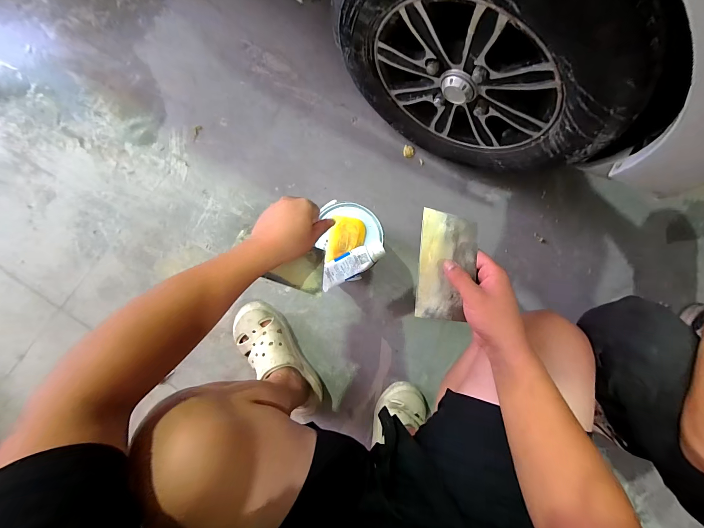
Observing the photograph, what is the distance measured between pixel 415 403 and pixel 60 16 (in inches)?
47.53

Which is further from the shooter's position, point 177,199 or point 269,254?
point 177,199

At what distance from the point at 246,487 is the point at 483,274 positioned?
35.1cm

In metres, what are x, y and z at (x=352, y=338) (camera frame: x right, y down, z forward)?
(0.003, 0.185, 0.761)

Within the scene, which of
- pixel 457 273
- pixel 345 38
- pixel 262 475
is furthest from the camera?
pixel 345 38

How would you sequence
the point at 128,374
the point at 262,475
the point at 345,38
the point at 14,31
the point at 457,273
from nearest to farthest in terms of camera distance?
the point at 128,374 → the point at 262,475 → the point at 457,273 → the point at 345,38 → the point at 14,31

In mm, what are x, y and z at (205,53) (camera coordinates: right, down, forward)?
(-342, -493, 713)

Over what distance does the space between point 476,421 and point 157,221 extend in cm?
76.6

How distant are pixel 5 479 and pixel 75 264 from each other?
0.649 meters

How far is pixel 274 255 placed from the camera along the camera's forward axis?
0.397 m

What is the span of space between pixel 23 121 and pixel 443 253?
964 mm

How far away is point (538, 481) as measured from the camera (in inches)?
12.97

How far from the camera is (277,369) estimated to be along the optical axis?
63.1 centimetres

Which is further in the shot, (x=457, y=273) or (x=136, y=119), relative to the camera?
(x=136, y=119)

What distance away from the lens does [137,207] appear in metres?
0.716

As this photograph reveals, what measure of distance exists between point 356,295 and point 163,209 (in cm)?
49.8

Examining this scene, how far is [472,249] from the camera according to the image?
15.99 inches

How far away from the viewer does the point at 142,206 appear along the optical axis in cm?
71.7

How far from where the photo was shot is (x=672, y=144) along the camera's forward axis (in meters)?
0.350

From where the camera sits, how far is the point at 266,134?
0.729 metres

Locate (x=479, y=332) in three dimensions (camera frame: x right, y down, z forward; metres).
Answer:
(0.154, 0.083, 0.367)

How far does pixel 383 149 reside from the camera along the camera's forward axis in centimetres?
75.5

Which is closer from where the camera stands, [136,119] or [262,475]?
[262,475]
